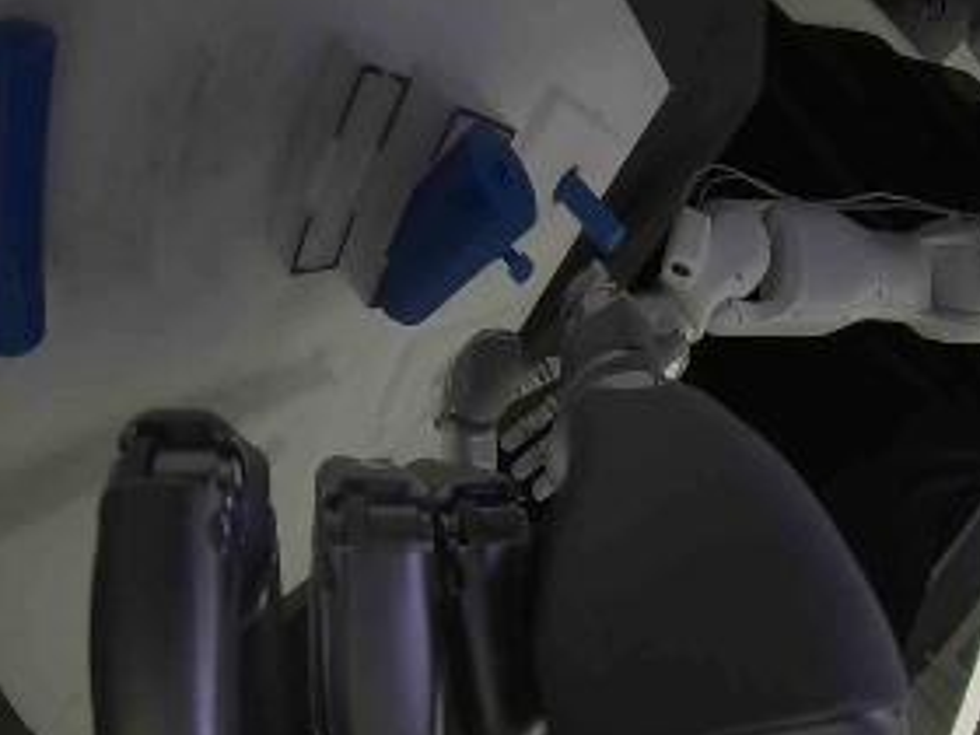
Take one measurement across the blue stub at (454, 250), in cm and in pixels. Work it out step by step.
True size ≈ 6.1 cm
Opposite edges: (395, 316), (524, 174)
Size in pixels = √((524 - 395)² + (316 - 174)²) = 192 px
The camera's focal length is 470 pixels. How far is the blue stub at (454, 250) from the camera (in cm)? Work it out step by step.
Depth = focal length × true size / size in pixels = 470 × 6.1 / 192 = 14.9 cm
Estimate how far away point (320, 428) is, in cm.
22.0
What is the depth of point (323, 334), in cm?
17.9
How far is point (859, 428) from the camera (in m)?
1.140
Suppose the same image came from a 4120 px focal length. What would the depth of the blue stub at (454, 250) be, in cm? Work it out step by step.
Depth = focal length × true size / size in pixels = 4120 × 6.1 / 192 = 130.9 cm
